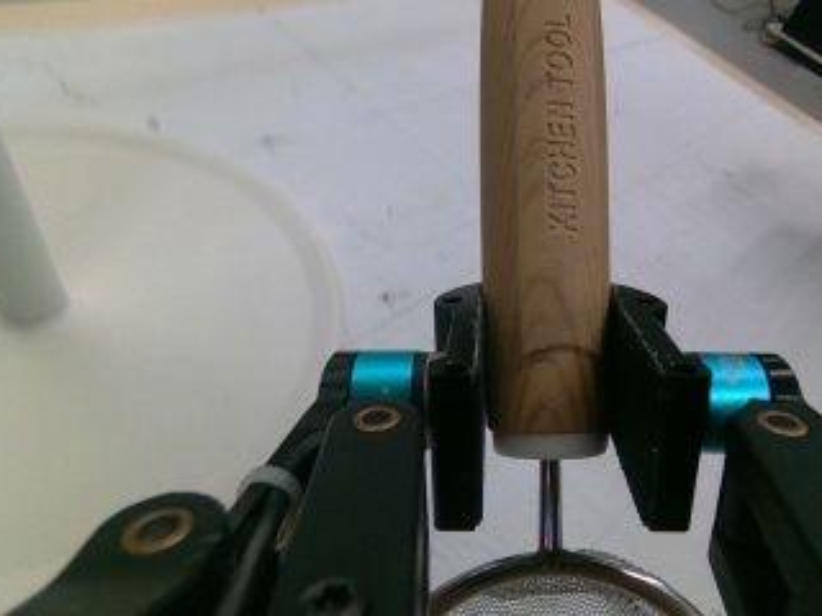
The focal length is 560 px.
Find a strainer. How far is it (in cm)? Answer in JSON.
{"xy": [556, 581], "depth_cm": 8.6}
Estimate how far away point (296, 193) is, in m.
0.282
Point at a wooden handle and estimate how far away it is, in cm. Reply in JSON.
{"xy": [540, 109], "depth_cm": 8.5}
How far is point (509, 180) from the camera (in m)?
0.085
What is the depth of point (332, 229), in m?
0.274
